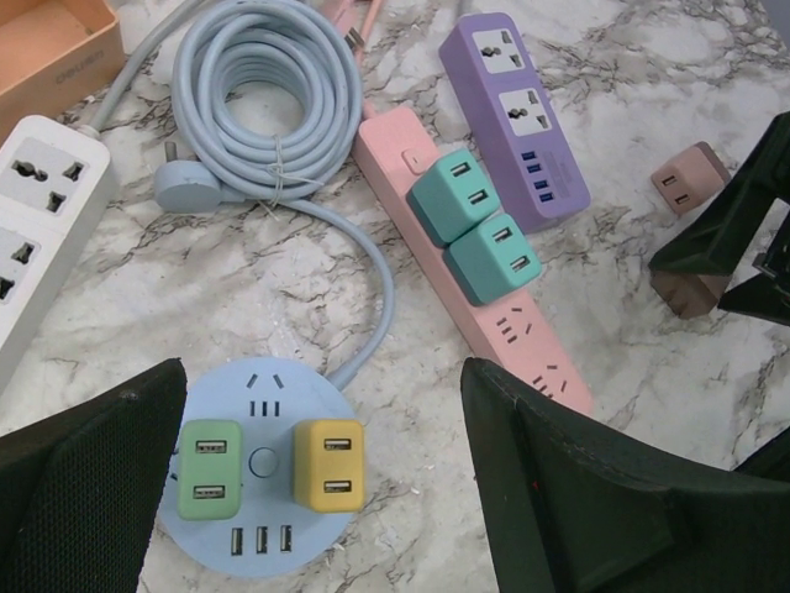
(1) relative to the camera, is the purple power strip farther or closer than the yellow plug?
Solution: farther
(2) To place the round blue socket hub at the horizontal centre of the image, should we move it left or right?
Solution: right
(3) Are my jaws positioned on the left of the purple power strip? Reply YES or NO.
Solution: YES
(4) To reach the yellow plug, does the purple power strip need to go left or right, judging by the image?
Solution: left
